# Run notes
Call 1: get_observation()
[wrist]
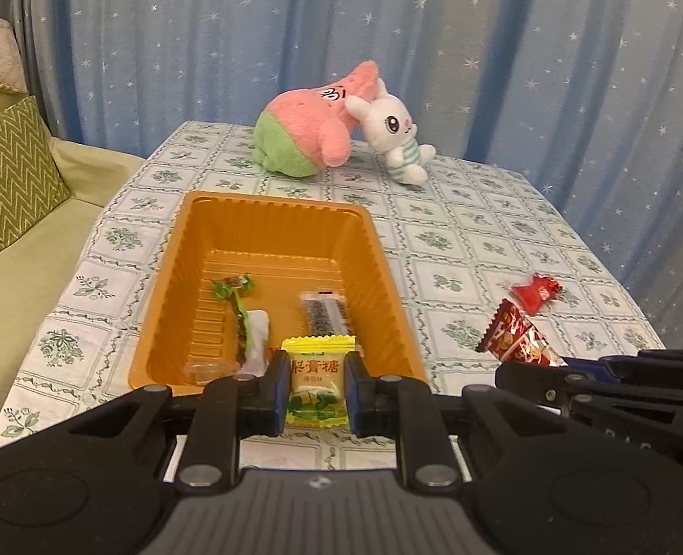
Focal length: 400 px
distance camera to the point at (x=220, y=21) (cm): 82.0
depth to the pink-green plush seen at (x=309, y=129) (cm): 57.4
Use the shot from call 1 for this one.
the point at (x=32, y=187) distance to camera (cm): 88.9
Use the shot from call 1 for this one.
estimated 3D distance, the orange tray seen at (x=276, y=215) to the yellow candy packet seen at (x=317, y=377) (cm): 33.8
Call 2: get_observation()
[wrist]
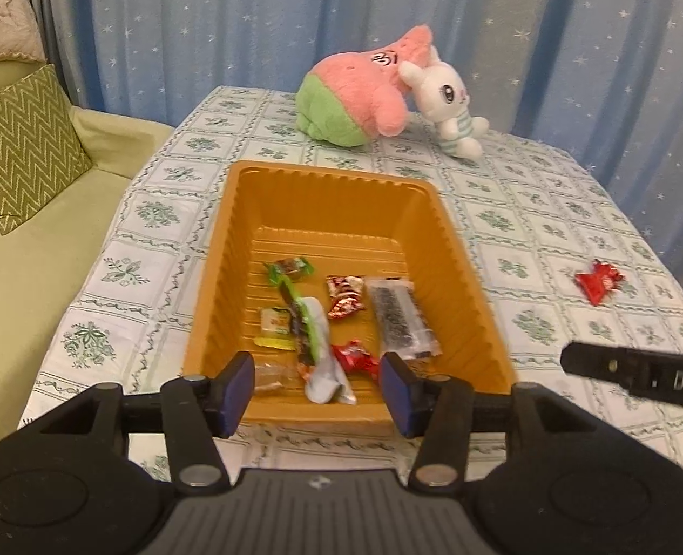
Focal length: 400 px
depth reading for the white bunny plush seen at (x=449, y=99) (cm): 55.3
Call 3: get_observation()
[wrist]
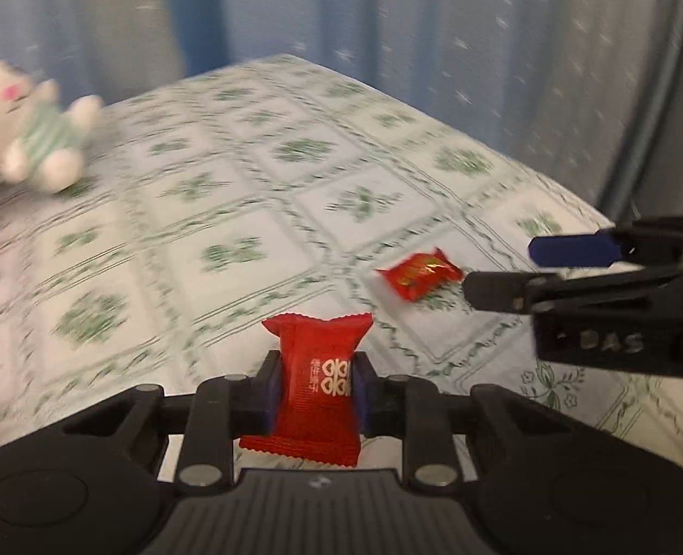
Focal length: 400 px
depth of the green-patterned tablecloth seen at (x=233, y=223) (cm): 26.8
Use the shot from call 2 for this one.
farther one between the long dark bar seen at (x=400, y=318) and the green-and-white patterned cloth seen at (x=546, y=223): green-and-white patterned cloth
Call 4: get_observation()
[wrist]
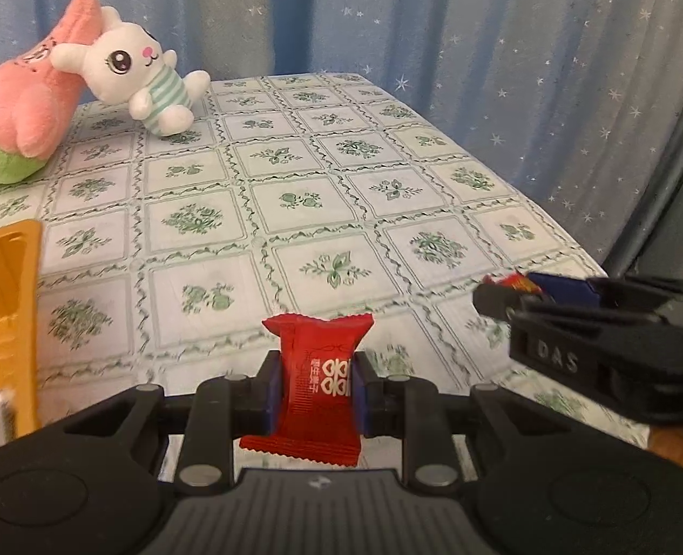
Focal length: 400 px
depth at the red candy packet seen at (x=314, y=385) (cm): 13.8
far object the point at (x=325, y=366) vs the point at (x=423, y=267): point at (x=423, y=267)
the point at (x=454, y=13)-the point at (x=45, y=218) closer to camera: point at (x=45, y=218)
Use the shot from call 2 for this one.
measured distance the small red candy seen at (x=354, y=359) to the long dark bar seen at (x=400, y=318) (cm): 5.8
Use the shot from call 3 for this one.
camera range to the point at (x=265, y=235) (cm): 26.0
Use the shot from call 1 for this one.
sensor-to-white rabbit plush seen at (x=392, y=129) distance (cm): 62.4
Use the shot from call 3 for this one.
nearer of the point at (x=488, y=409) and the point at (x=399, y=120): point at (x=488, y=409)
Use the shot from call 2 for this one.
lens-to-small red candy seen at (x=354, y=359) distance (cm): 29.7
